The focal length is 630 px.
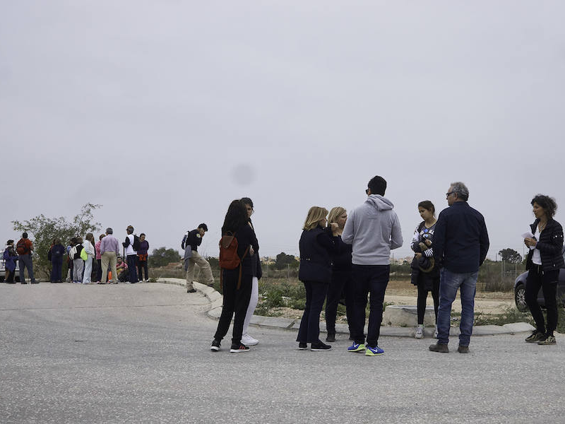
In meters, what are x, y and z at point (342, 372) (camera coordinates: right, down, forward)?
(0.58, 1.55, 6.08)

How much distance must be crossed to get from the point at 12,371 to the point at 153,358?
143cm

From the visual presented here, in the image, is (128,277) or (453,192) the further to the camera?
(128,277)

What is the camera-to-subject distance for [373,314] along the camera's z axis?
24.1 feet

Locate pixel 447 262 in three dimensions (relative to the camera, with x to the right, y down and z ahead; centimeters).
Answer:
(196, 60, 753)

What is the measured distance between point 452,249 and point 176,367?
3.47 metres

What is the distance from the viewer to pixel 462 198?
764 cm

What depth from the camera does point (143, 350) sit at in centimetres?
736

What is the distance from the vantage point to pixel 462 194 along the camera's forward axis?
7.64m

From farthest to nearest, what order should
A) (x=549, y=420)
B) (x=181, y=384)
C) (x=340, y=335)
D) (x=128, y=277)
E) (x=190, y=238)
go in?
(x=128, y=277), (x=190, y=238), (x=340, y=335), (x=181, y=384), (x=549, y=420)

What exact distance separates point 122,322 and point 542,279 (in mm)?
6498

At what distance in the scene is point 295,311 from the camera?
460 inches

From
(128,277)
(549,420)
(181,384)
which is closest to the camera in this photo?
(549,420)

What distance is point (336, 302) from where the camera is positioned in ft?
27.7

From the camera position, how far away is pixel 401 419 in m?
4.32

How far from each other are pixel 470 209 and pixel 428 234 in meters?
1.06

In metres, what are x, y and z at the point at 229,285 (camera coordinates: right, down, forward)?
(-0.65, 0.91, 7.74)

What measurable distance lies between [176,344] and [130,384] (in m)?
2.56

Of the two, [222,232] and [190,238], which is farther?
[190,238]

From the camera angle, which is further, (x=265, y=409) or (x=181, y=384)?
(x=181, y=384)

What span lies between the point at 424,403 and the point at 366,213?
309 centimetres

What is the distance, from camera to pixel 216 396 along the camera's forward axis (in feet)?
16.4

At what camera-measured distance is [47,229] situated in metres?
33.8
